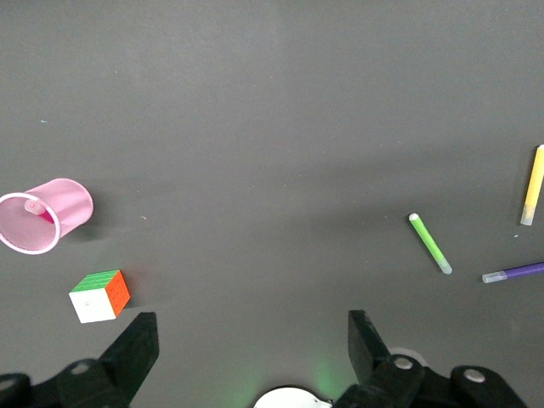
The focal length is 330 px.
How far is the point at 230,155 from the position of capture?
507 mm

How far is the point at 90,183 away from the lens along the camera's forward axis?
0.522 metres

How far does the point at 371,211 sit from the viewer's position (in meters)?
0.538

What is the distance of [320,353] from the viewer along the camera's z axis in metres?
0.637

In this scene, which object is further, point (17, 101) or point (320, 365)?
point (320, 365)

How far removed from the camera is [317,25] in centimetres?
44.8

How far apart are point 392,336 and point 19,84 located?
743 millimetres

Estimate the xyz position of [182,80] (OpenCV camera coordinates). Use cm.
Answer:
(-13.3, -18.3, 47.1)

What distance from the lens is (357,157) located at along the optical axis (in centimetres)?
50.9

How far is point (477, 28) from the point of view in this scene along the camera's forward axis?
448 millimetres

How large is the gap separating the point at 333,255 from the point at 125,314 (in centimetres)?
39.7

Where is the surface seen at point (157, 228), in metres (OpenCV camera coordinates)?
(-0.195, 0.034, 0.548)

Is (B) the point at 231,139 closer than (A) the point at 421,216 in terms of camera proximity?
Yes

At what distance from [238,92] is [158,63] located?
118mm

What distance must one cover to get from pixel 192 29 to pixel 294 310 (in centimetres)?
48.4

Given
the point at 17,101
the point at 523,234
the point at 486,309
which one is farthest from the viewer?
the point at 486,309

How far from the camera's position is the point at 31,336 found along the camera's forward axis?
0.622m

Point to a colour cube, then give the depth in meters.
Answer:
[99, 294], 0.519 meters
